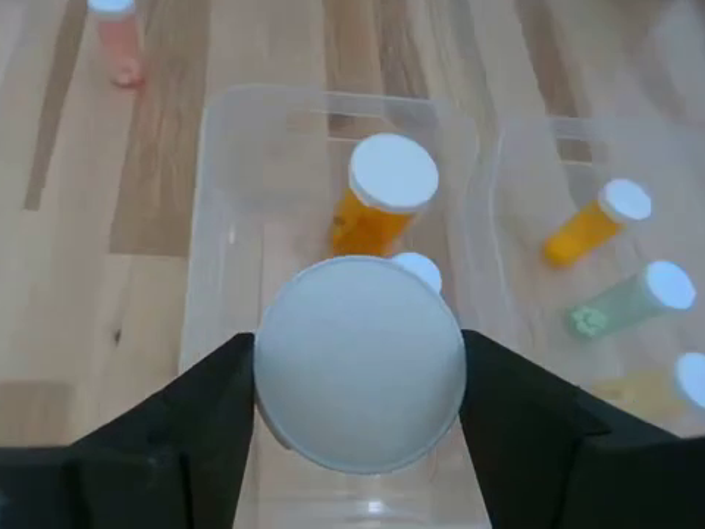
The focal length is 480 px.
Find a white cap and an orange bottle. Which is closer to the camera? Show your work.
White cap: at (360, 353), depth: about 9.8 cm
Orange bottle: at (392, 166), depth: about 23.6 cm
Compare the depths: 9.8 < 23.6
Answer: white cap
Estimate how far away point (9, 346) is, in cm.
24.4
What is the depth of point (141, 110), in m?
0.318
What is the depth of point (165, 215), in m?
0.288
